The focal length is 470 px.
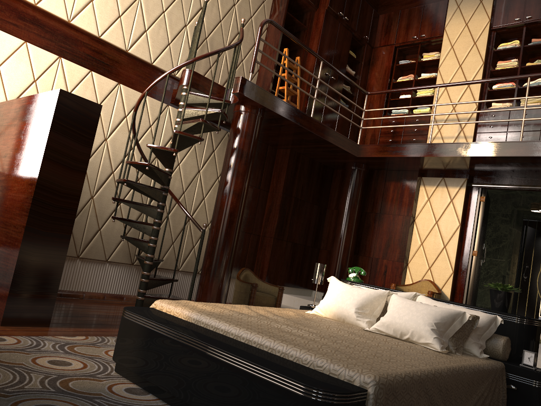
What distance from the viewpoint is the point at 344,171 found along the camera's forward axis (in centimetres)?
694

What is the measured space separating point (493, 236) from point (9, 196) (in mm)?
6368

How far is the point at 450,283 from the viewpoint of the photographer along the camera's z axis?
5.67 meters

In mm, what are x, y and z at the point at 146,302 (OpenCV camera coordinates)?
(-1168, 930, 4398)

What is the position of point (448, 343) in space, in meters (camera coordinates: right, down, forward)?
(1.07, 0.84, 2.80)

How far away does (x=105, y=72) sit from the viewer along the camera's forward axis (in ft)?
15.4

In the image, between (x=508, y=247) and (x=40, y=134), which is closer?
(x=40, y=134)

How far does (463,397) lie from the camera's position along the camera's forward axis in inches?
92.1

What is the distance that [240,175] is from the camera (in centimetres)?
471

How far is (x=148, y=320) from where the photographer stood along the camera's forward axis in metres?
2.27

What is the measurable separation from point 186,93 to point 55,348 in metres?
2.74

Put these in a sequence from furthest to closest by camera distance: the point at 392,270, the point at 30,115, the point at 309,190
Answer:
the point at 309,190, the point at 392,270, the point at 30,115

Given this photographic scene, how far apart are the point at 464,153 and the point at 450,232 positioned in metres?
1.13

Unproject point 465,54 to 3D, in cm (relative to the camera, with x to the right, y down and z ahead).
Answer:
(257, -195, 616)

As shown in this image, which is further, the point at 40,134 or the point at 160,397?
the point at 40,134

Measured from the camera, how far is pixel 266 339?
2.10 m

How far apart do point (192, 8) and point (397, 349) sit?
173 inches

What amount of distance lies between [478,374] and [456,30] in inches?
205

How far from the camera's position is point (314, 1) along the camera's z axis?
636cm

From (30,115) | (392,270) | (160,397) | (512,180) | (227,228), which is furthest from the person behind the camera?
(392,270)

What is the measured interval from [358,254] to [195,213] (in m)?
2.39

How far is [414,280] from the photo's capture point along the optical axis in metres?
5.97

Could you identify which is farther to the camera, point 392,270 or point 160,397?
point 392,270
